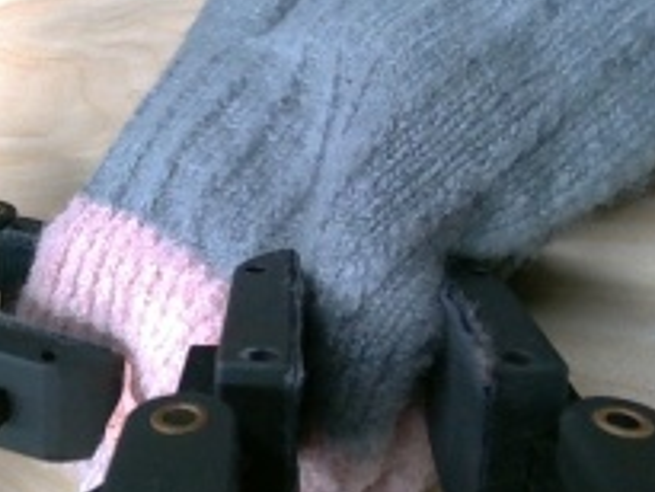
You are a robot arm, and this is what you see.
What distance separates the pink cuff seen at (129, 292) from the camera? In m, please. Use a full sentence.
The pink cuff seen at (129, 292) appears at a camera distance of 0.126 metres.
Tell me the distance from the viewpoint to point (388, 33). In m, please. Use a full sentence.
Point (388, 33) sits 0.116 metres from the camera.
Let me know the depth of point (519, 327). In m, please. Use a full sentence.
From where the picture was taken, point (519, 327) is about 0.080 metres away.
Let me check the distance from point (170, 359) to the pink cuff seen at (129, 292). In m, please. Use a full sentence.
As the crow flies, point (170, 359) to the pink cuff seen at (129, 292) is 0.015 metres.
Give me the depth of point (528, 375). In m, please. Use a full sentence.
Along the camera's viewing axis, point (528, 375) is 0.072 metres out.
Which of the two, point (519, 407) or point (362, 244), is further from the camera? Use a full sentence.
Between point (519, 407) and point (362, 244), the object deeper in the scene is point (362, 244).
